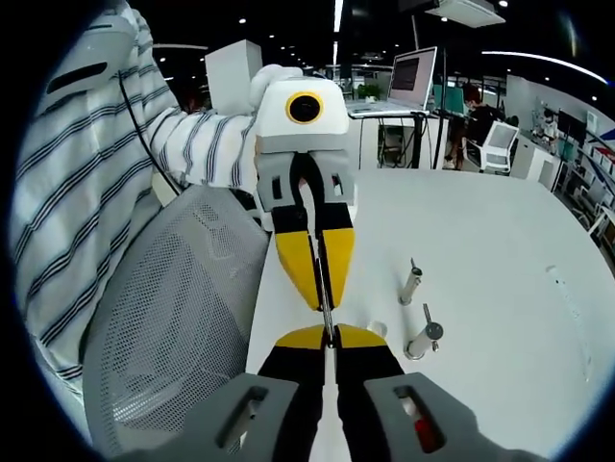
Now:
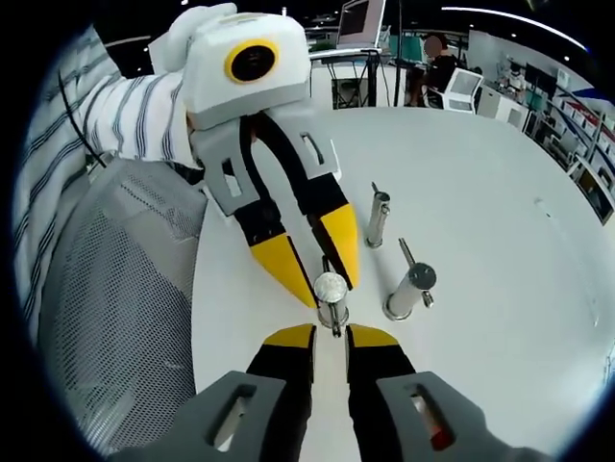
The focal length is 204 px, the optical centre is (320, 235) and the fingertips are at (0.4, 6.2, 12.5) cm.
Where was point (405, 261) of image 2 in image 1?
[425, 319]
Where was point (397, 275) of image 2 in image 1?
[417, 328]
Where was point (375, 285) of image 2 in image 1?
[400, 333]
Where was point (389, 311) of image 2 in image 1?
[408, 352]
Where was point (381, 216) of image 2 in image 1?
[414, 285]
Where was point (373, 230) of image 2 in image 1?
[406, 293]
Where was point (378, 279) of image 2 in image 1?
[403, 329]
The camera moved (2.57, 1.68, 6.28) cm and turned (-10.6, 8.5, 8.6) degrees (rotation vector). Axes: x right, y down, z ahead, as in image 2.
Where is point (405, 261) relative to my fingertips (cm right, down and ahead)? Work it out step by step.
Match in image 1: (425, 319)
Lens distortion: too large to triangulate
Estimated depth: about 18.9 cm
Right of the camera: about 8.5 cm
Down from the camera: about 2.6 cm
Offset = (right, down, depth) - fingertips = (8.5, 2.6, 18.9) - (0.4, 6.2, 12.5) = (8.1, -3.6, 6.4) cm
Between the fingers? no
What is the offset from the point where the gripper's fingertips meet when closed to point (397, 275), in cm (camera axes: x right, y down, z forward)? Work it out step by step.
Match in image 1: (417, 328)
Lens distortion: too large to triangulate
Estimated depth: about 18.1 cm
Right of the camera: about 7.3 cm
Down from the camera: about 3.8 cm
Offset = (right, down, depth) - fingertips = (7.3, 3.8, 18.1) - (0.4, 6.2, 12.5) = (6.9, -2.4, 5.6) cm
Between the fingers? no
